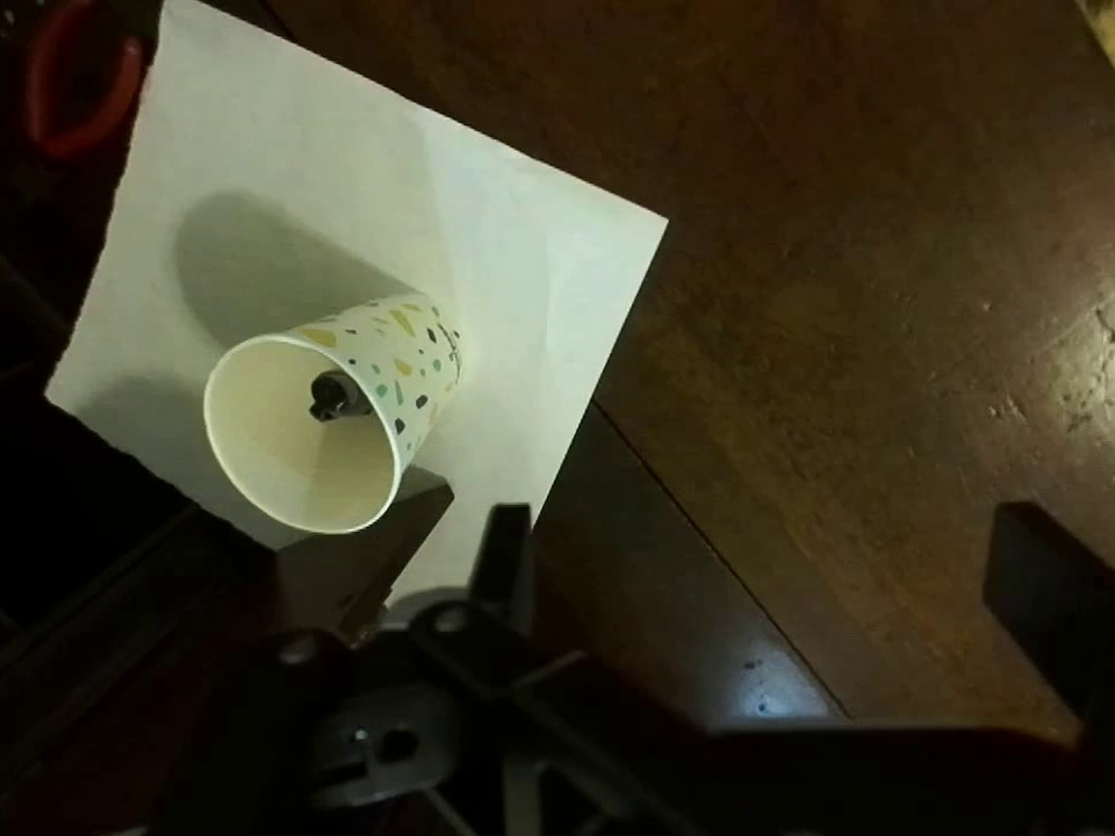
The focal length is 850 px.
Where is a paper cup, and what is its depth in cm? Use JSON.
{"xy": [315, 468], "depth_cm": 38.7}
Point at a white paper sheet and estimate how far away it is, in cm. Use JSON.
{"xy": [315, 199], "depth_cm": 42.5}
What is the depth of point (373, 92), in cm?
39.7
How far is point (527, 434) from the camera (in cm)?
45.3
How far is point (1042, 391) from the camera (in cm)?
39.4
